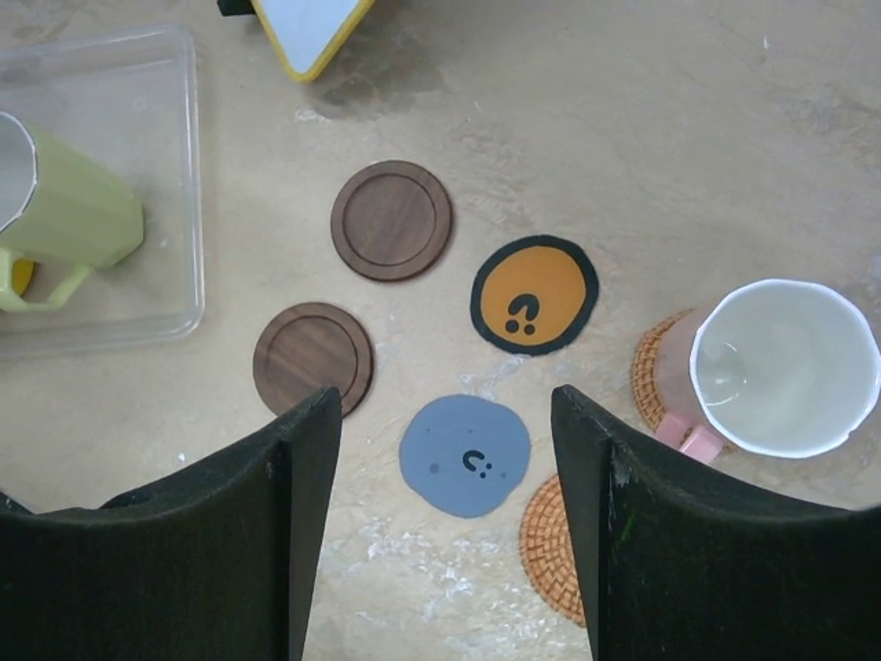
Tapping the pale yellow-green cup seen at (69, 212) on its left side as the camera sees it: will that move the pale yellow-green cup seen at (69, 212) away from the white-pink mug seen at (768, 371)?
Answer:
no
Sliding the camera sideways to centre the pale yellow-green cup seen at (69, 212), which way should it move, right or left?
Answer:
left
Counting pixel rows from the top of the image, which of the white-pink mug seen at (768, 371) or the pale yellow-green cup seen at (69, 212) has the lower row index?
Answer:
the pale yellow-green cup
